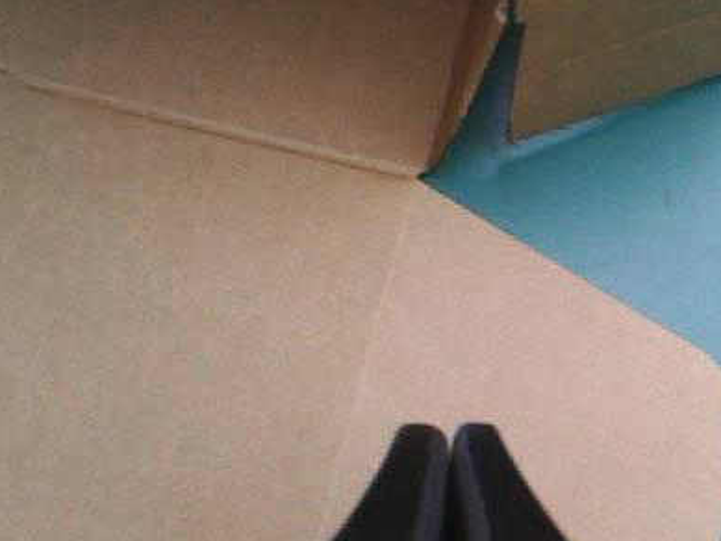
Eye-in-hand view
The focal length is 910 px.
- From where this photo was taken, how far away is the spot at <718, 8>, in centimeters?
- 20.8 centimeters, roughly.
- Using depth, how far is the spot at <681, 321> from the spot at <471, 201>, in centimeters?
- It's about 6.5 centimeters.
- Please tell me the depth of the spot at <681, 321> as seen from the camera. Give it in centimeters.
- 23.9 centimeters or so.
